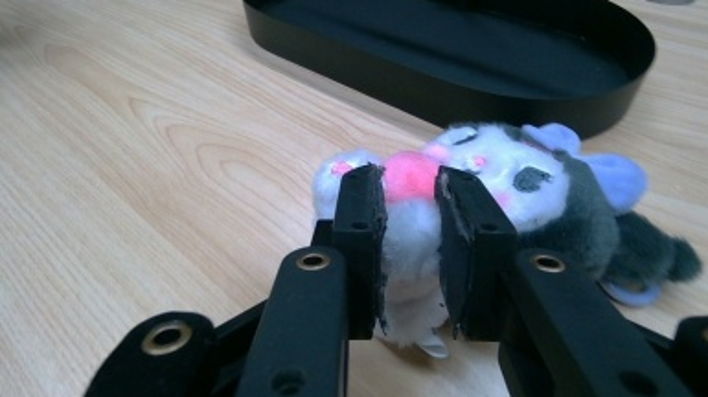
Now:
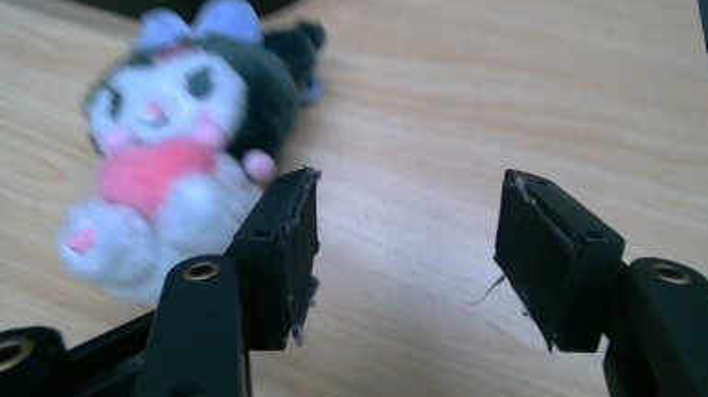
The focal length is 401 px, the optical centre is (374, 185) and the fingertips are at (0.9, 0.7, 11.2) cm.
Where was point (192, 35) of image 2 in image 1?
[570, 153]
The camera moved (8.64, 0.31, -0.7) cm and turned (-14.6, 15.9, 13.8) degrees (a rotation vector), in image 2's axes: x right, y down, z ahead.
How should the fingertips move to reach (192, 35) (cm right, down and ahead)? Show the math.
Match in image 1: (570, 153)
Lens distortion: small
With the camera's turn undone = (570, 153) rotated by (14.6, -15.9, -13.8) degrees = (430, 21)
Disparity in x = 430 - 192 = 238 px
Pixels from centre = 430 - 374 = 56 px
Depth = (focal length · move right - pixels from centre · move ahead) / disparity = (401 · 8.64 - 56 · (-0.7)) / 238 = (3464.64 - (-39.2)) / 238 = 3503.84 / 238 = 14.7 cm
Right of the camera = (x - centre x) · depth / focal length = (192 - 374) · 14.7 / 401 = -6.7 cm
Down from the camera = (y - centre y) · depth / focal length = (35 - 185) · 14.7 / 401 = -5.5 cm
Offset = (right, down, depth) - fingertips = (-6.7, -5.5, 14.7) - (0.9, 0.7, 11.2) = (-7.6, -6.2, 3.5) cm
Between the fingers? no
